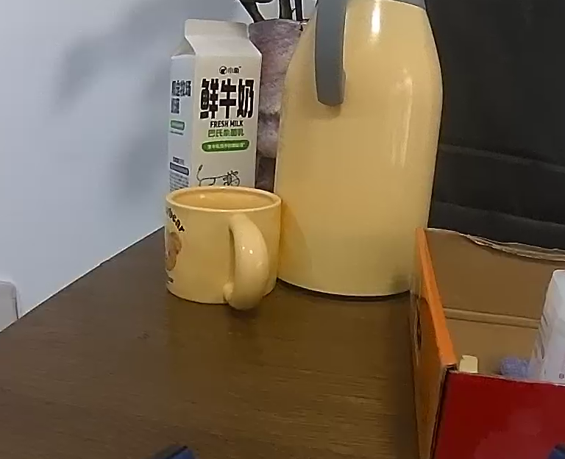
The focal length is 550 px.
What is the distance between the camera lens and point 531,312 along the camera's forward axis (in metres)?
0.405

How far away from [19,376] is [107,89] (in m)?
0.533

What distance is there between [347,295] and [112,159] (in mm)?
466

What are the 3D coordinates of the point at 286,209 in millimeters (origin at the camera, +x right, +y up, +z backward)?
(3, 17, -462)

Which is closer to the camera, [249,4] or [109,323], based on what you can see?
[109,323]

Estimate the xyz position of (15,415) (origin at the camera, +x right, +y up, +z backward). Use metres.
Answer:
(-0.153, -0.096, -0.268)

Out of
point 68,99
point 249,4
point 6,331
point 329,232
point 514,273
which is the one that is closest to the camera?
point 6,331

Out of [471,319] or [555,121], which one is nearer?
[471,319]

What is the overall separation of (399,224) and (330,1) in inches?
7.41

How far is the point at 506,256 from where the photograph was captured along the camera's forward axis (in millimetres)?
398

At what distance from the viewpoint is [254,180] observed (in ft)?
1.868

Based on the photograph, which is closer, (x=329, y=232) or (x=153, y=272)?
(x=329, y=232)

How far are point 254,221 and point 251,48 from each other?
0.713ft

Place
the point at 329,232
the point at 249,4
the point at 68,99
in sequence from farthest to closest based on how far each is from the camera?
1. the point at 68,99
2. the point at 249,4
3. the point at 329,232

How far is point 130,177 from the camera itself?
766 millimetres

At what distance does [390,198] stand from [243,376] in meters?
0.195

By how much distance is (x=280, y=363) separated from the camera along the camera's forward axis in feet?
1.118

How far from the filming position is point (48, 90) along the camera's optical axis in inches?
30.34

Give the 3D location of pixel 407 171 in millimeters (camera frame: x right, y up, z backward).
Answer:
(100, 48, -439)

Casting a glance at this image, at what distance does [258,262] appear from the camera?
1.244 ft

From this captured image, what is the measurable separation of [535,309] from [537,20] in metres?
0.305

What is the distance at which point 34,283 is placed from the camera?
33.68 inches

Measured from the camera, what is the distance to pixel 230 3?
26.83 inches
